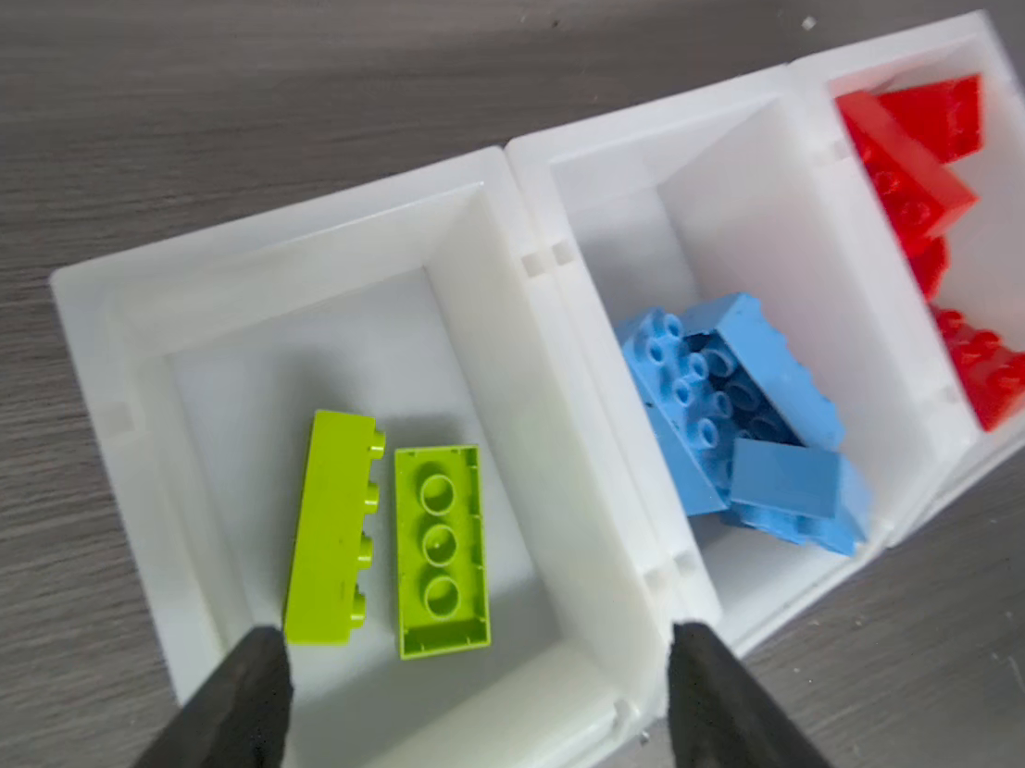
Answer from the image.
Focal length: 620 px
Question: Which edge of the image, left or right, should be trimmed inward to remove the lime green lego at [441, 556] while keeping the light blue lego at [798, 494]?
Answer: left

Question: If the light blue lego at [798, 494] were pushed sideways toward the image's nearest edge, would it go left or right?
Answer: right

